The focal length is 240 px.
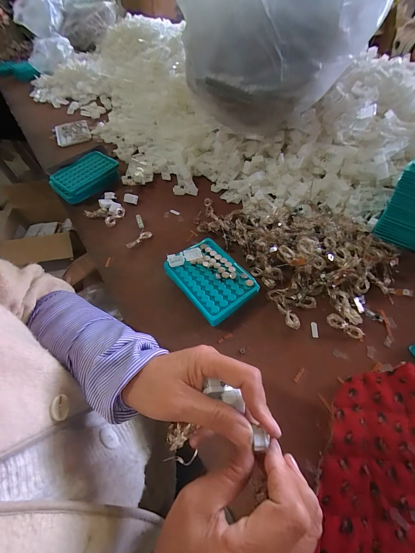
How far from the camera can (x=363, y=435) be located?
10.71 inches

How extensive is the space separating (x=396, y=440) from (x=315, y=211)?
0.386 m

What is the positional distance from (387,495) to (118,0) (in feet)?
7.174

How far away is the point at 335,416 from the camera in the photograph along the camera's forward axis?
0.284 metres

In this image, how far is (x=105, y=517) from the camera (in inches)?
7.90

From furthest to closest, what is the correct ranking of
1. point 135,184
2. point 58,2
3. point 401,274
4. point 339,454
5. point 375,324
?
1. point 58,2
2. point 135,184
3. point 401,274
4. point 375,324
5. point 339,454

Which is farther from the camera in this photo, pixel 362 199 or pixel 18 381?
pixel 362 199

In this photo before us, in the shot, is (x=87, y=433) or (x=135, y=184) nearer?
(x=87, y=433)

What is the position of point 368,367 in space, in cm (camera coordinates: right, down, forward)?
(21.5, 12.2, 32.3)

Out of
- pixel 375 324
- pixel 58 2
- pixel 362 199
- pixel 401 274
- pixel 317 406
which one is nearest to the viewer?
pixel 317 406

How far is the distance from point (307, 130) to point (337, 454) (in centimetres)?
56.4

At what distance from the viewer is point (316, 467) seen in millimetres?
262

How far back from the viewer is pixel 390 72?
20.70 inches

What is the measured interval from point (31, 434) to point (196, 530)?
0.481 ft

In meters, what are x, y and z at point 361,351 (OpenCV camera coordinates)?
(0.214, 0.105, 0.337)

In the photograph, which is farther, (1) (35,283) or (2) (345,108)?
(2) (345,108)

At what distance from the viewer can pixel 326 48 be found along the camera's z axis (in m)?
0.418

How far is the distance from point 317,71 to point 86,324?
566mm

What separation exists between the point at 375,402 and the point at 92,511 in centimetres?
31.2

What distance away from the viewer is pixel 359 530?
0.232m

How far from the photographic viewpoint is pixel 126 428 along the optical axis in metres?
0.307

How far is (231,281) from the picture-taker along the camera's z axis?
375 millimetres

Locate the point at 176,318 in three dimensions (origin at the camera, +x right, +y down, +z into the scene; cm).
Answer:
(-4.9, 6.7, 38.1)
